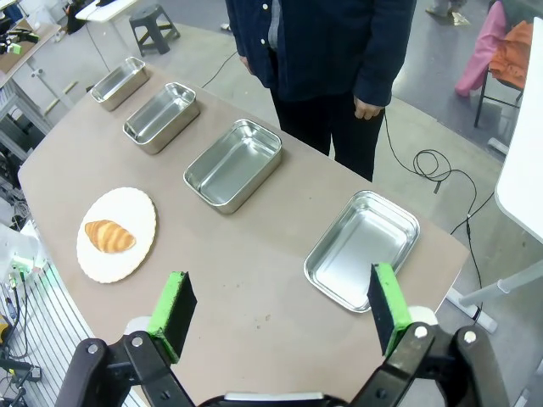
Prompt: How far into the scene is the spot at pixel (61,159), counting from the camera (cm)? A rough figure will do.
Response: about 77 cm

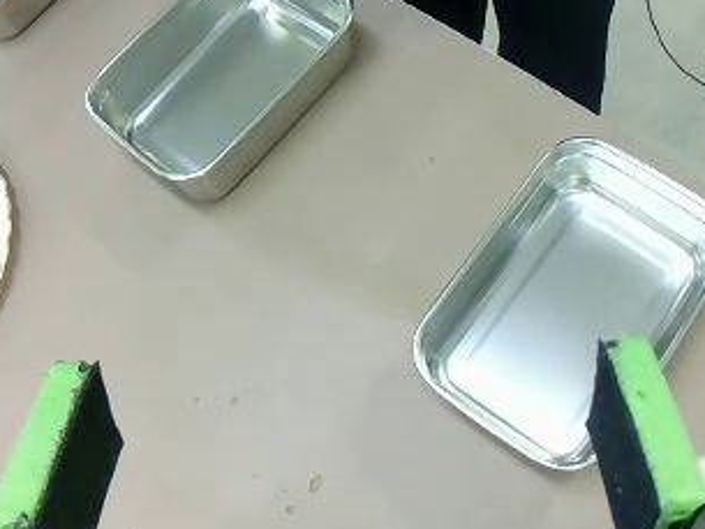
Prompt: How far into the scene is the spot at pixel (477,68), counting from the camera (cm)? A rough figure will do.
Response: about 58 cm

